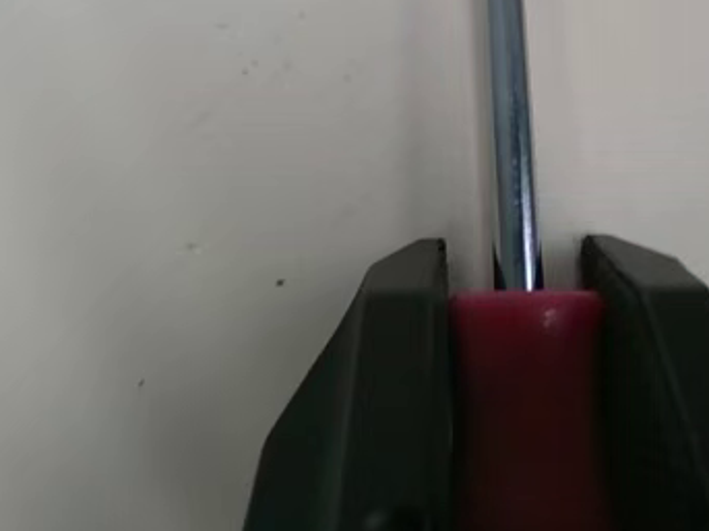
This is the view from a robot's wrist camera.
- straight-line distance the spot at (472,321) to the spot at (17,484) (centimeters): 5.5
- the spot at (36,424) / the spot at (238,337) distance (centimeters): 2.5
- sensor-to-spot at (505,162) distance (centimeters): 9.3
- range to the spot at (238,337) (centimeters): 9.9
- depth diff the spot at (36,424) - the spot at (271,459) (centimeters): 3.2
- camera depth of the spot at (17,484) (centimeters): 9.8
